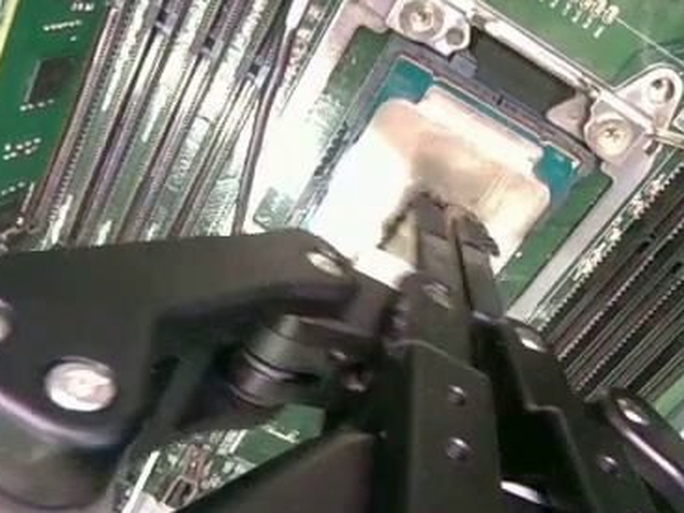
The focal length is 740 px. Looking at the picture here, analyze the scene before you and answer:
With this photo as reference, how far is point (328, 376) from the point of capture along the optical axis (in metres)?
0.110

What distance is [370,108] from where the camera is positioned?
156 mm

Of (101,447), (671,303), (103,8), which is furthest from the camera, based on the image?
(671,303)

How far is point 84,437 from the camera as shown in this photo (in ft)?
0.214

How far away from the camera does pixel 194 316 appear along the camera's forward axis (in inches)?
3.55

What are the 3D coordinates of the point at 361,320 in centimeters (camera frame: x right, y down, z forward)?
(0.3, 1.0, 11.1)

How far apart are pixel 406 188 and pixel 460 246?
2.2 cm

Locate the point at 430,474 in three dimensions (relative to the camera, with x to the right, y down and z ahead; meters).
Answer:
(0.009, 0.022, 0.074)

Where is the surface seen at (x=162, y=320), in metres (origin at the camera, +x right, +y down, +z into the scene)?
(-0.020, 0.007, 0.085)

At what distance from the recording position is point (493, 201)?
0.159 m

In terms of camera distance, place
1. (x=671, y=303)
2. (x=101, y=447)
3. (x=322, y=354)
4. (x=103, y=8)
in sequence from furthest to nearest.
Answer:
1. (x=671, y=303)
2. (x=103, y=8)
3. (x=322, y=354)
4. (x=101, y=447)

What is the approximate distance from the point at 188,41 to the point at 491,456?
10.9cm

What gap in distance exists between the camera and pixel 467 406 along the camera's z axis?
9.0cm

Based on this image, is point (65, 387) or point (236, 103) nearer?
point (65, 387)

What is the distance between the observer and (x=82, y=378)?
70mm

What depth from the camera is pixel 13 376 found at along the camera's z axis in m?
0.067

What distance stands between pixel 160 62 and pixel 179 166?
2.3 cm

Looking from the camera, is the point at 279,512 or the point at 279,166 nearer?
the point at 279,512

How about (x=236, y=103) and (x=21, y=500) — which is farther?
(x=236, y=103)

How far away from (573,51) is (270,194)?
72 millimetres

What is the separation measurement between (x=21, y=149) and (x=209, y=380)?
0.075 m

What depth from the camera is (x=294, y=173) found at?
0.549 feet
